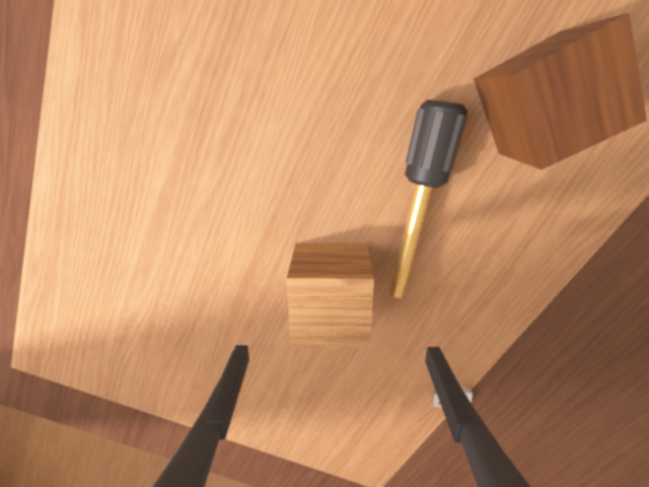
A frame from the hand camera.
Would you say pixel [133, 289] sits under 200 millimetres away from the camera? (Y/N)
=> N
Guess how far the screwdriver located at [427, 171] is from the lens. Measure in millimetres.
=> approximately 180 millimetres
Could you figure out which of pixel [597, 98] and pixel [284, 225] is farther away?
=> pixel [284, 225]
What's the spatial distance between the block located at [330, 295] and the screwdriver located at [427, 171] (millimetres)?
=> approximately 85 millimetres
